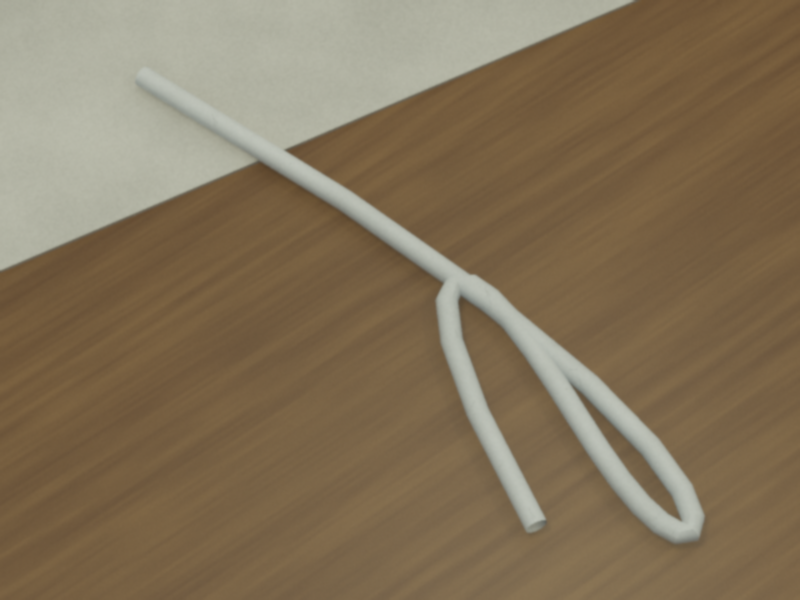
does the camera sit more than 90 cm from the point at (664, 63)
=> no
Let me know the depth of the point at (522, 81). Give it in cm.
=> about 55 cm
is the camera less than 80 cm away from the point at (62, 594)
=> yes
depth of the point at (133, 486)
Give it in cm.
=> about 49 cm
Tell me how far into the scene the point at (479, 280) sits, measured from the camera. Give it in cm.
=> about 51 cm
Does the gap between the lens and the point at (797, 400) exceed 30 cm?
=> yes
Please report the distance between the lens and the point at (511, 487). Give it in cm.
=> about 49 cm
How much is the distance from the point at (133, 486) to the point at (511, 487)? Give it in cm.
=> about 8 cm
